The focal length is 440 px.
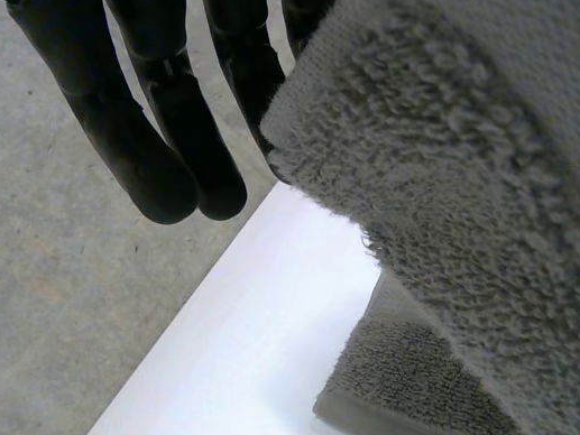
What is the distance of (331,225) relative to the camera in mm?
428

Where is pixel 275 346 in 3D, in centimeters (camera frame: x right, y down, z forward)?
(-1.2, 10.4, 35.3)

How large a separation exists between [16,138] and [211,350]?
0.350 meters

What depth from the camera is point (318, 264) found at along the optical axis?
39.3 cm

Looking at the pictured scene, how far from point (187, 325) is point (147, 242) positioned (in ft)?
0.423

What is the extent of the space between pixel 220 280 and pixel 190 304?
6.7cm

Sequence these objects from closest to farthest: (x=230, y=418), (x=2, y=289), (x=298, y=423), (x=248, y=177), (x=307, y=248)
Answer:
(x=298, y=423), (x=230, y=418), (x=307, y=248), (x=2, y=289), (x=248, y=177)

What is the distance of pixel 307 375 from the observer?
29.7cm

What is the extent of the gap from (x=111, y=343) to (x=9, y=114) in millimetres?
310

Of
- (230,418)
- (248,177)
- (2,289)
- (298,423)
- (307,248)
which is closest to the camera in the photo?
(298,423)

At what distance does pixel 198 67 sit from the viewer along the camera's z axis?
0.628m

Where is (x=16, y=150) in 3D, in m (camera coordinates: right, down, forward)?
(-0.328, -0.080, 0.527)

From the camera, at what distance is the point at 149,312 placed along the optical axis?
23.45 inches

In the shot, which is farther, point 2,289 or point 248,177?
point 248,177

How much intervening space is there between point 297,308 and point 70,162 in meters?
0.368

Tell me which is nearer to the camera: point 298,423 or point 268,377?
point 298,423

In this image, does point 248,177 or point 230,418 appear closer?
point 230,418

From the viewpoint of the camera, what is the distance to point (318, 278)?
1.234 ft

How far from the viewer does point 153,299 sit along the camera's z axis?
597 mm

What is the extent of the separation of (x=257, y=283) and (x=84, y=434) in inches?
12.64

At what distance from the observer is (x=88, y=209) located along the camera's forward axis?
562 mm

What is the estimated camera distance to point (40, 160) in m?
0.539

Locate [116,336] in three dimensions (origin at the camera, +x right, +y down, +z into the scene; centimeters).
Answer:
(-22.9, 15.7, 57.6)
